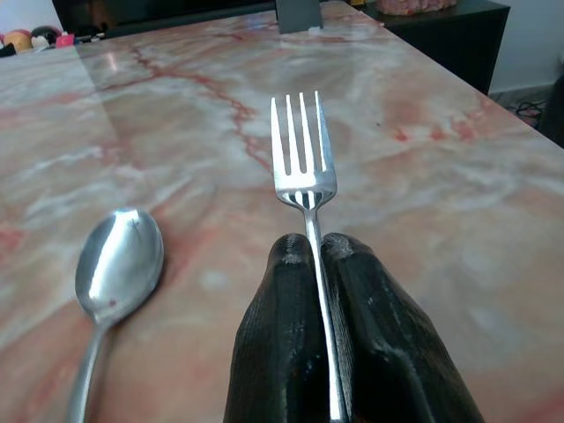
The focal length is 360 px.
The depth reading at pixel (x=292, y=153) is 5 inches.
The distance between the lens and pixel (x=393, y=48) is 16 inches.
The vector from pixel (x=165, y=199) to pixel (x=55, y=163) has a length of 5 inches.
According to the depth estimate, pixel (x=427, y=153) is 9 inches from the camera.
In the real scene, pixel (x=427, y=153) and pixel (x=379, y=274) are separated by 7 inches, point to point.
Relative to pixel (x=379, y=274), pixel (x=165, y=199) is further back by 6 inches.
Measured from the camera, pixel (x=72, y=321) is 6 inches away.
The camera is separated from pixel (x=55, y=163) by 11 inches.
